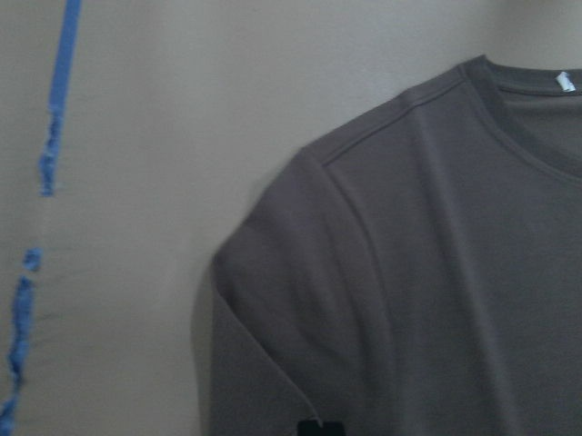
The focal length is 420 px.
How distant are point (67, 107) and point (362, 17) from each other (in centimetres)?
21.2

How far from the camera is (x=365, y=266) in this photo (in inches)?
9.55

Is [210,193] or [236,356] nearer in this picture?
[236,356]

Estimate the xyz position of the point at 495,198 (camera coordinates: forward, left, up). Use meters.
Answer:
(0.270, -0.130, 0.014)

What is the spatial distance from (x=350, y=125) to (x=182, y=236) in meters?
0.13

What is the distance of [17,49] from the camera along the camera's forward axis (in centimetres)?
26.6

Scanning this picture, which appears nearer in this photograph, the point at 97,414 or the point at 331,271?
the point at 97,414

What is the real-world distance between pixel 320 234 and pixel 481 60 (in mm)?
184

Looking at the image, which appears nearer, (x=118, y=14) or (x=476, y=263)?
(x=476, y=263)

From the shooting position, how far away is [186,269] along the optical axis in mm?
231

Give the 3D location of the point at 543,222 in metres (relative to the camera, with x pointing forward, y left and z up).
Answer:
(0.267, -0.160, -0.002)

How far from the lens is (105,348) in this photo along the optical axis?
0.21m

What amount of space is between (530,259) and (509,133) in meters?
0.09

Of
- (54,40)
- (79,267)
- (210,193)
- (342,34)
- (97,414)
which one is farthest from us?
(342,34)

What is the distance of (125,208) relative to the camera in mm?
238

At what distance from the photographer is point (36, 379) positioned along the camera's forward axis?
8.01 inches

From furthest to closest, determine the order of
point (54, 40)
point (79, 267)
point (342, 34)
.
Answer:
point (342, 34)
point (54, 40)
point (79, 267)

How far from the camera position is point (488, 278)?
249mm

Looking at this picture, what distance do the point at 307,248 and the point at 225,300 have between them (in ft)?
0.18

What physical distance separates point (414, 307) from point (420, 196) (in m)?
0.07

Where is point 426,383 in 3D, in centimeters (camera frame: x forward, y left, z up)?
(22.4, -7.1, -8.7)

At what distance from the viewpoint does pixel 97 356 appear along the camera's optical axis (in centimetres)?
21.0

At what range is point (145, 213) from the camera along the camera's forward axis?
0.24 metres
